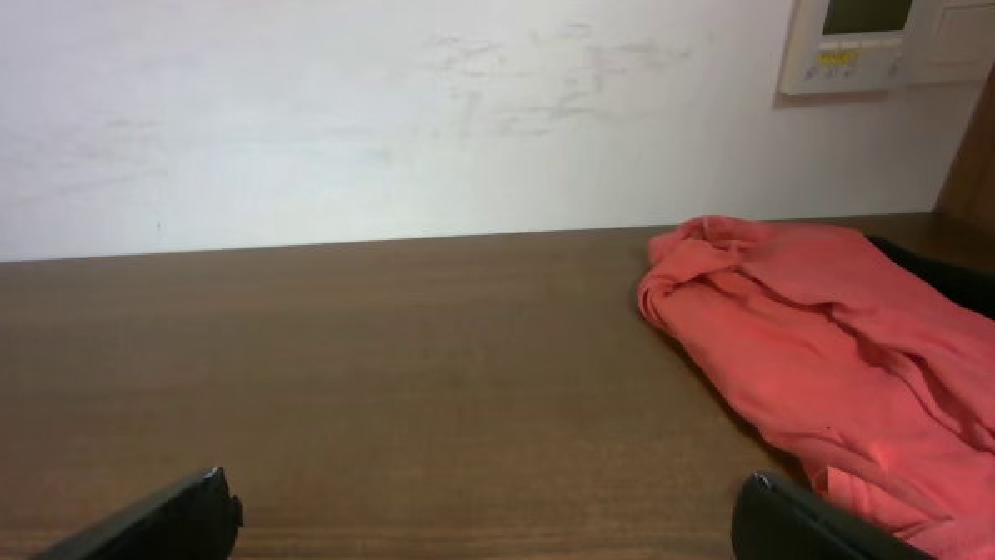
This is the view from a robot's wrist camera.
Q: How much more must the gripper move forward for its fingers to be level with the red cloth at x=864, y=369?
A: 24.5 cm
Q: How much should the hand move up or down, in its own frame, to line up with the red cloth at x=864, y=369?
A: Down by 12.5 cm
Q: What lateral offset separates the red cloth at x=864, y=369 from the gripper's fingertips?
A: Right by 25.9 cm
